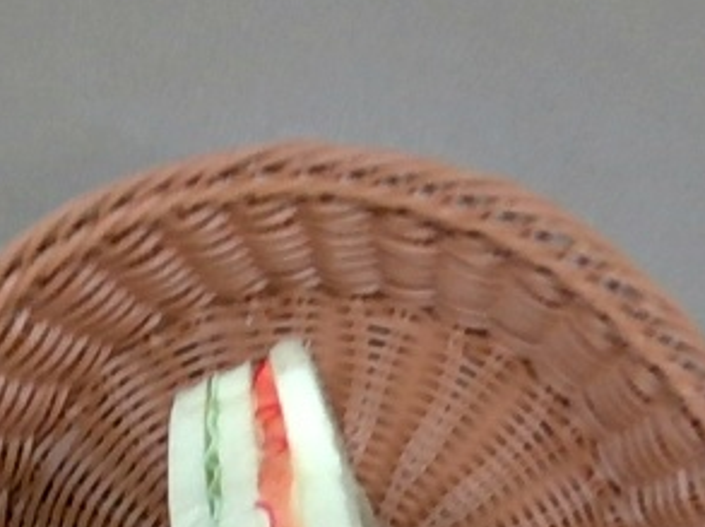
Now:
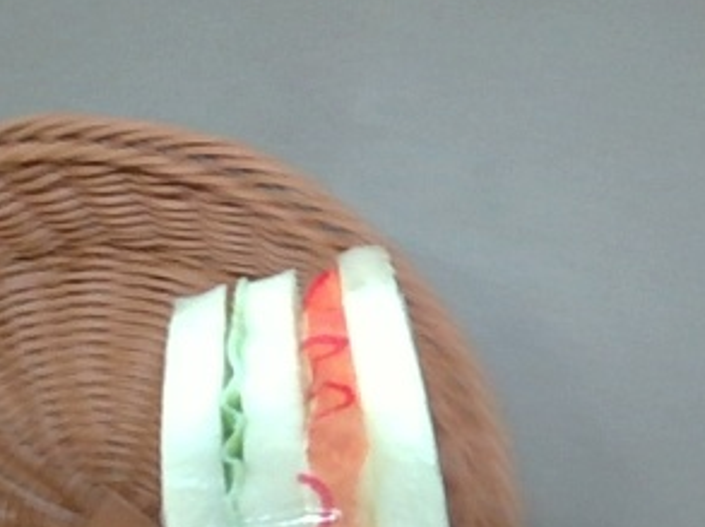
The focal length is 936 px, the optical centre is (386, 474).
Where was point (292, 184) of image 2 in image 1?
[570, 233]
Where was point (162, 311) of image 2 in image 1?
[376, 367]
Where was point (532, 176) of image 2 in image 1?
out of view
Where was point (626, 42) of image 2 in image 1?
out of view
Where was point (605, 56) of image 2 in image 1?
out of view
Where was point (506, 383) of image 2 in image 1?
out of view
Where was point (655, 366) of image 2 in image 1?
out of view
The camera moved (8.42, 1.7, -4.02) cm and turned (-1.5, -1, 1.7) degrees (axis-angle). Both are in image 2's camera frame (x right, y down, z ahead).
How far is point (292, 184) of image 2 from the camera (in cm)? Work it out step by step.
Match in image 1: (570, 233)
Lens distortion: small
Corrected for the turn = (570, 233) rotated by (1.5, 1, -1.7) degrees = (581, 200)
Parallax in x = 581 - 292 = 289 px
Pixels from centre = 581 - 386 = 195 px
Depth = (focal length * move right - pixels from centre * move ahead) / parallax = (936 * 8.42 - 195 * (-4.02)) / 289 = (7881.12 - (-783.9)) / 289 = 8665.02 / 289 = 30.0 cm
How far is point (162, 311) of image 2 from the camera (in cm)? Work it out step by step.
Match in image 1: (376, 367)
Lens distortion: small
Corrected for the turn = (376, 367) rotated by (1.5, 1, -1.7) degrees = (389, 342)
Parallax in x = 389 - 162 = 227 px
Pixels from centre = 389 - 386 = 3 px
Depth = (focal length * move right - pixels from centre * move ahead) / parallax = (936 * 8.42 - 3 * (-4.02)) / 227 = (7881.12 - (-12.06)) / 227 = 7893.18 / 227 = 34.8 cm
